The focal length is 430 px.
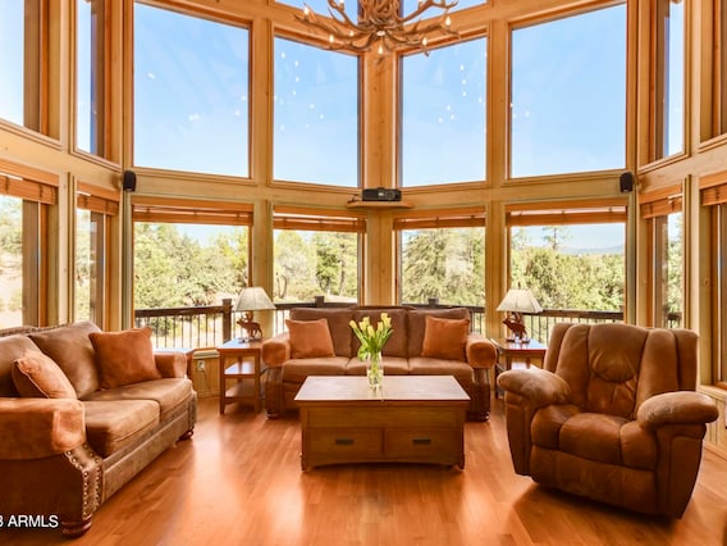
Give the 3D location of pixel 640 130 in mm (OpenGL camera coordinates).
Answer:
(2818, 1450, -4302)

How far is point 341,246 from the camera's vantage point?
5634mm

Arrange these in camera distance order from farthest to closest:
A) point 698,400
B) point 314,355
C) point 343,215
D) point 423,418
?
1. point 343,215
2. point 314,355
3. point 423,418
4. point 698,400

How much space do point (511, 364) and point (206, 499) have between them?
3.04 meters

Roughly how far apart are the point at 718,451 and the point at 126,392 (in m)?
4.32

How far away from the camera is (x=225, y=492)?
267 centimetres

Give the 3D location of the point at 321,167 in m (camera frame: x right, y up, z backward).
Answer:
(-0.52, 1.34, -5.51)

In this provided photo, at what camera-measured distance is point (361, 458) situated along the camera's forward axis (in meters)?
2.96

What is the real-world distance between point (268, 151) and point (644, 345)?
14.0 ft

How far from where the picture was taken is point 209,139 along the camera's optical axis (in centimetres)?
502

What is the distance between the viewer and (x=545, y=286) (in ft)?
16.0

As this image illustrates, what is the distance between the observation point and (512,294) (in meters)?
4.26

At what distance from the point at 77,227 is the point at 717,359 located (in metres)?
5.65

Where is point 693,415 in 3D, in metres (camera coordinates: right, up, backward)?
(1.68, -0.73, -2.15)

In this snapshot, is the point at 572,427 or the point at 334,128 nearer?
the point at 572,427

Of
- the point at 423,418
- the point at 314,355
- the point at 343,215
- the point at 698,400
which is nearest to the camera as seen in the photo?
the point at 698,400

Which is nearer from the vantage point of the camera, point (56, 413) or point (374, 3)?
point (56, 413)

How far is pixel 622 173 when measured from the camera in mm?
4389

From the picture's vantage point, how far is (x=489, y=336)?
16.5 feet

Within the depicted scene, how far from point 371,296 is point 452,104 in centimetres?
261

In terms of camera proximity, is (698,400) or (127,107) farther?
(127,107)

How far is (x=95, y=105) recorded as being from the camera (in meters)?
4.44

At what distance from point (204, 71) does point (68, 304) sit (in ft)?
9.54
